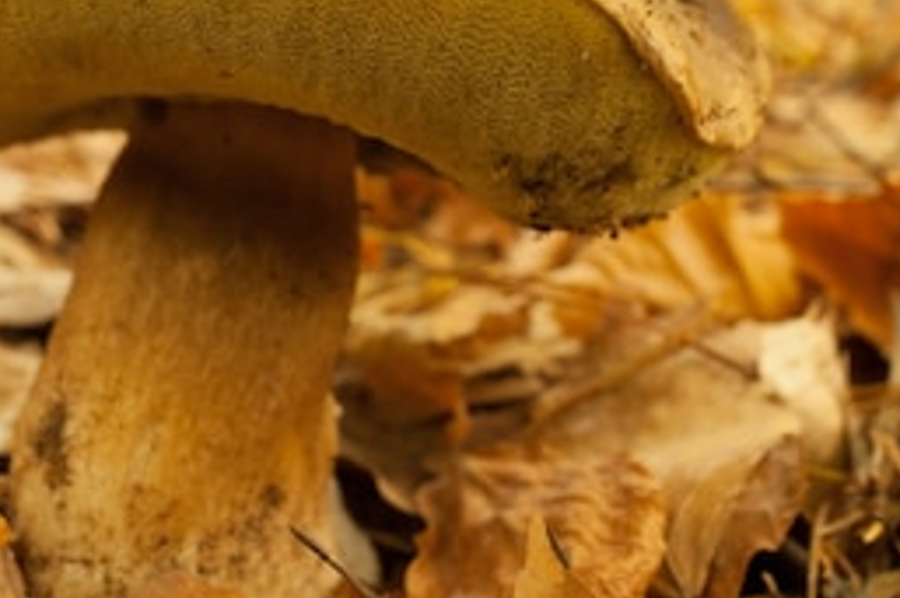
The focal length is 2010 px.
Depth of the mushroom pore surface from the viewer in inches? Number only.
10.4

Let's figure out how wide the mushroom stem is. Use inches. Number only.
1.8

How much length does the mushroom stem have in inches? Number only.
3.2

